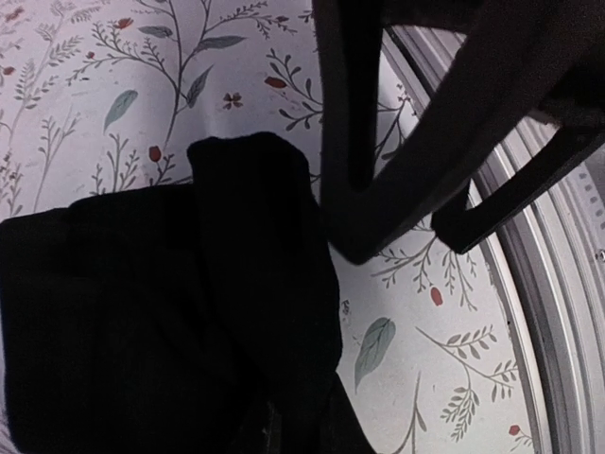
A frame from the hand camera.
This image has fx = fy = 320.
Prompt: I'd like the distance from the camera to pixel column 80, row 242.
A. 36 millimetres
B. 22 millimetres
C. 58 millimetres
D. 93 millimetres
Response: D

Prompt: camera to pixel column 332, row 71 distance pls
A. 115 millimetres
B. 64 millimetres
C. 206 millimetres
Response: B

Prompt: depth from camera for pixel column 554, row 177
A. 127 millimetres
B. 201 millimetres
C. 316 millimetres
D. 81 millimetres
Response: D

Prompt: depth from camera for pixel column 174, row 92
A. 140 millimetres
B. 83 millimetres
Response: A

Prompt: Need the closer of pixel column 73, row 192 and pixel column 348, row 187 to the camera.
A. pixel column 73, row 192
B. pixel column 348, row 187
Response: B

